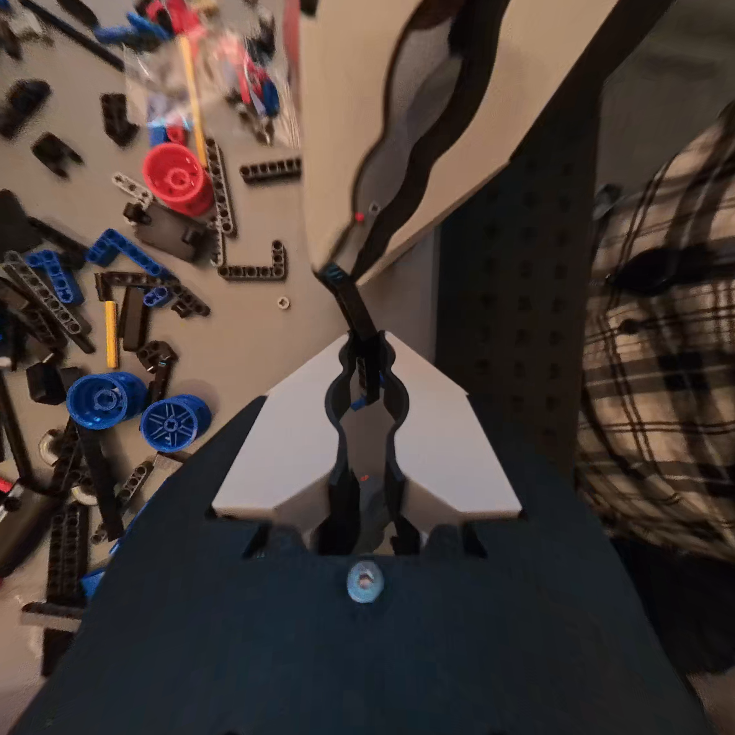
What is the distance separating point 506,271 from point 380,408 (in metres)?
0.119

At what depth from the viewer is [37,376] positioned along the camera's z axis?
17.1 centimetres

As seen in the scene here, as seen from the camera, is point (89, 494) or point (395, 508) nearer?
point (395, 508)

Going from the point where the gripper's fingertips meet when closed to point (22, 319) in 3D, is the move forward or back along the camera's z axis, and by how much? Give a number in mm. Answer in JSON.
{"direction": "forward", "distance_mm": 25}

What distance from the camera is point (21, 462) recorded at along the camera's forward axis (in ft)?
0.595

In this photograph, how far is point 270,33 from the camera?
18.3cm

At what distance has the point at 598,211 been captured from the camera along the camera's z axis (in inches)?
12.46

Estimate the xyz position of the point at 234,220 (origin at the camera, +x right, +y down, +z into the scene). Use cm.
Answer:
(-8.1, -9.0, 18.9)

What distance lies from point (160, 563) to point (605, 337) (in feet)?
0.936

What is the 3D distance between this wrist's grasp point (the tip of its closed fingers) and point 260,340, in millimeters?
82

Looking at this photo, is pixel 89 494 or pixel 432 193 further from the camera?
pixel 89 494

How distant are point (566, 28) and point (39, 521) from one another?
0.311m

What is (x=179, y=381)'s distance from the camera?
192mm

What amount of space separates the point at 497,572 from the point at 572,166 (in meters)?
0.241

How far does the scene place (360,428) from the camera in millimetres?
208

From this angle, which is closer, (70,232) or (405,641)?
(405,641)

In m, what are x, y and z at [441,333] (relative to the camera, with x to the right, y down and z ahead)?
(0.048, -0.022, 0.201)

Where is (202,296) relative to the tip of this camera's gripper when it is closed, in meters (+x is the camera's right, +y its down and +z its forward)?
(-0.102, -0.029, 0.039)

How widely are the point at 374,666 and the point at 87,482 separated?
0.222 metres

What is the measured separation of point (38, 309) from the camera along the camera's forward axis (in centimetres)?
17.7

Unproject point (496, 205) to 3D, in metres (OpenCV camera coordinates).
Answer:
(0.079, -0.099, 0.190)

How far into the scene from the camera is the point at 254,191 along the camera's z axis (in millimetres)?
191

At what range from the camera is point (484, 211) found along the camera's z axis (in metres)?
0.189

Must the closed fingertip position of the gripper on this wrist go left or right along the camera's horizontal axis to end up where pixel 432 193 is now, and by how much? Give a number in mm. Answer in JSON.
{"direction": "right", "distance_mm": 20}

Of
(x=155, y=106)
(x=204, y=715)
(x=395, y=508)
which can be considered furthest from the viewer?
(x=155, y=106)

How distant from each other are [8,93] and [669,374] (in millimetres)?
420

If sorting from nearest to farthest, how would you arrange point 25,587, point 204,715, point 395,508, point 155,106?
1. point 204,715
2. point 395,508
3. point 155,106
4. point 25,587
